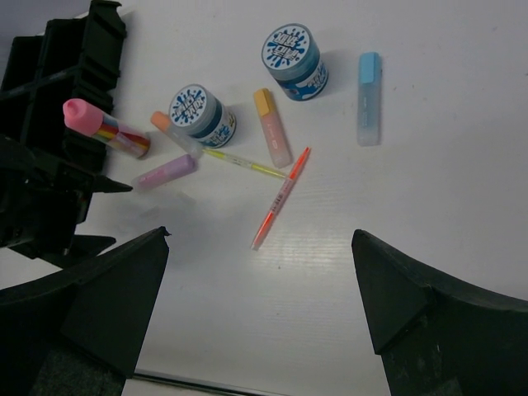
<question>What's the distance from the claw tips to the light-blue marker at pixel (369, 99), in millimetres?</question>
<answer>285</answer>
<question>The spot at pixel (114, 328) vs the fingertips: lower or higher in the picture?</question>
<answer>lower</answer>
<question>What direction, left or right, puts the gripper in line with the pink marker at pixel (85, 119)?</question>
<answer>left</answer>
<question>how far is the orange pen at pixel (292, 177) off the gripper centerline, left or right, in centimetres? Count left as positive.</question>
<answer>-3.1</answer>
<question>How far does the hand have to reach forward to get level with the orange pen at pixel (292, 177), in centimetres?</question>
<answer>19.4</answer>
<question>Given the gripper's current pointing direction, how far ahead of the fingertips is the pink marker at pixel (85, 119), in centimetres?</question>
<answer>26.7</answer>
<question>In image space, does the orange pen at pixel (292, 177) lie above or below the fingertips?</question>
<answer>above</answer>
